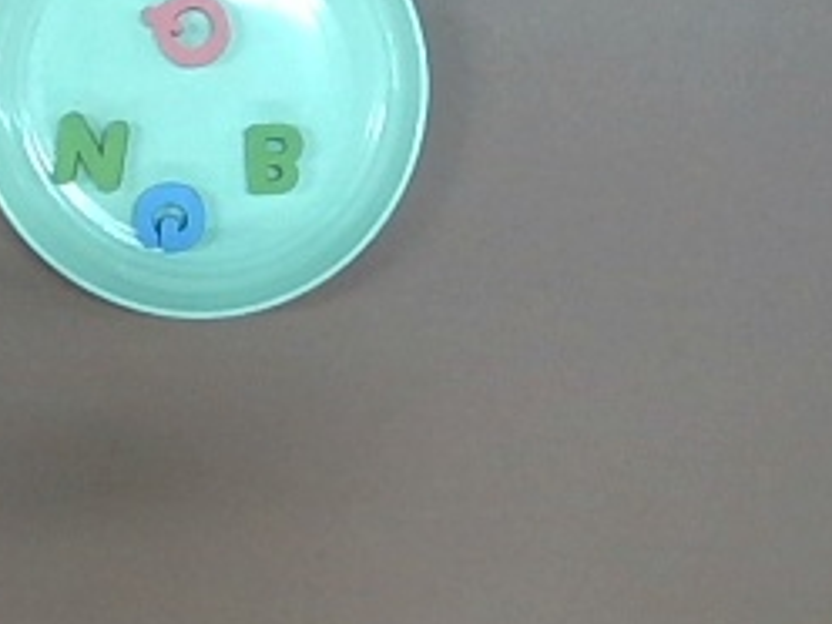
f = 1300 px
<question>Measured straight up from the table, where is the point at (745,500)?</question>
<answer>approximately 0.000 metres</answer>
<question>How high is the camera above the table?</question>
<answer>approximately 0.585 metres</answer>
